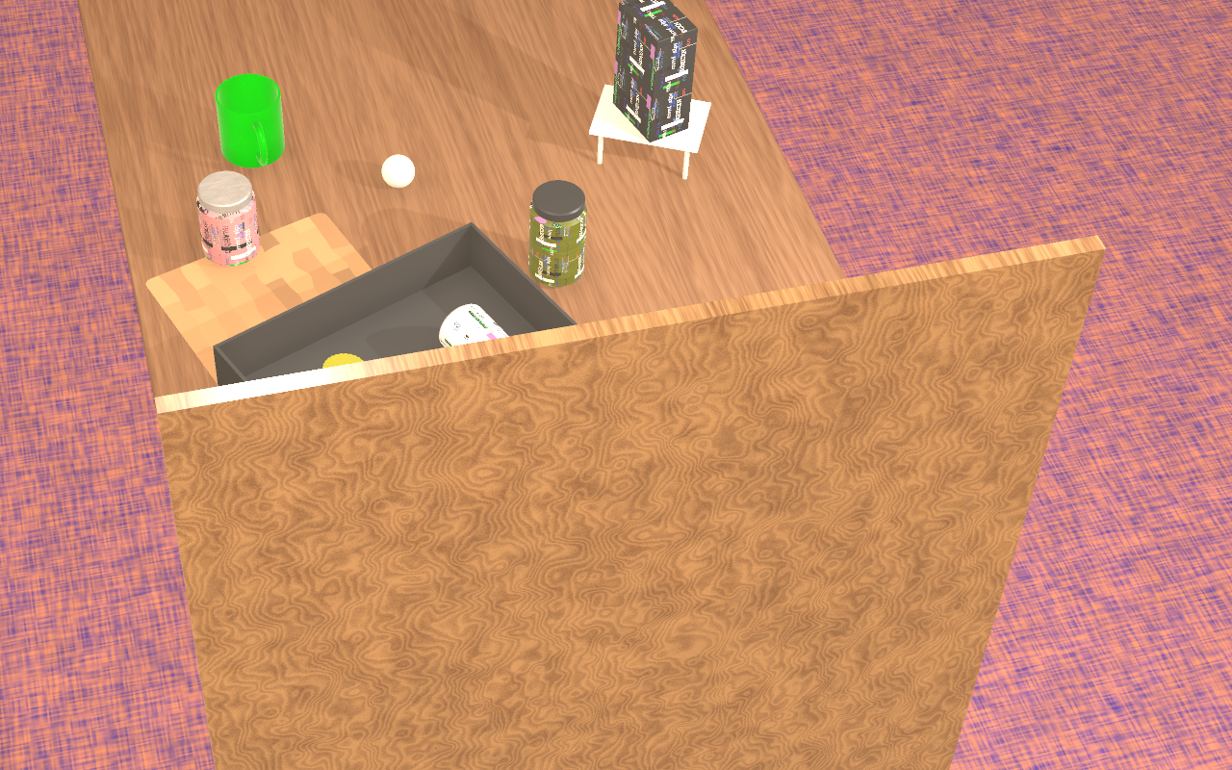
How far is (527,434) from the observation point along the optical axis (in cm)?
204.0

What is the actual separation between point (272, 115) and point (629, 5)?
499mm

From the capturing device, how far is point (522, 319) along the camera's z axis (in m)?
2.71

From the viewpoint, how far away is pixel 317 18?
10.196 ft

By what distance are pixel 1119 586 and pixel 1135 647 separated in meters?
0.13

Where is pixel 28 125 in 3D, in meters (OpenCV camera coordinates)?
(-1.180, -0.521, 4.267)

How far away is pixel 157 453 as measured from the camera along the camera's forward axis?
3.70m

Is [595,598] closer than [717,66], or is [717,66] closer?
[595,598]

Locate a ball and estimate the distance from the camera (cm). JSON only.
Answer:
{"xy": [397, 170], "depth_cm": 283.5}

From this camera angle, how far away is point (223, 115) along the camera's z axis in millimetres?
2827

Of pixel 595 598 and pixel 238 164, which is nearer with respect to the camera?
pixel 595 598

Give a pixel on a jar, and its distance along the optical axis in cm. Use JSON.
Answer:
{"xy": [227, 218], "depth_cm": 268.1}

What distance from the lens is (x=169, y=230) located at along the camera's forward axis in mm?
2790

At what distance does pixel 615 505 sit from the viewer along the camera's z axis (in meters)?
2.16

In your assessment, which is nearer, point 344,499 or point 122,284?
point 344,499

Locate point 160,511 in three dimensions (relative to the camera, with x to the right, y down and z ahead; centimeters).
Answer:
(-77.5, 21.5, 361.3)

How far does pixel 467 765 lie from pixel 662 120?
919mm

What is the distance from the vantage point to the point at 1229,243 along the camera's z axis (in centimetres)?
420.4

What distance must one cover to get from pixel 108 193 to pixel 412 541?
2.24 metres
